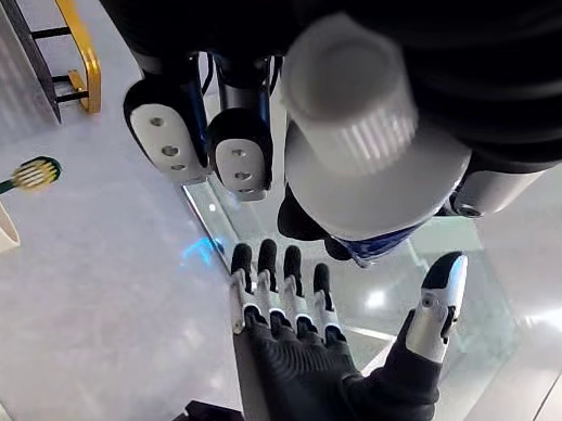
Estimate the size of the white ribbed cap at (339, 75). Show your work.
Real size ≈ 3.1 cm
Opposite edges: (308, 29), (396, 159)
Size in the image = √((396 - 308)² + (159 - 29)²) = 157 px
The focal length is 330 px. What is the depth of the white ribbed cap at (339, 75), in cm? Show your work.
Distance from the camera = focal length · real size / size in the image = 330 · 3.1 / 157 = 6.5 cm
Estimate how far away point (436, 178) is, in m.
0.073
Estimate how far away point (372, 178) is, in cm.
7.9
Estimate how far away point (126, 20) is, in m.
0.069
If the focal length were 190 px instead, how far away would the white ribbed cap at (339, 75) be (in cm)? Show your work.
Distance from the camera = focal length · real size / size in the image = 190 · 3.1 / 157 = 3.8 cm
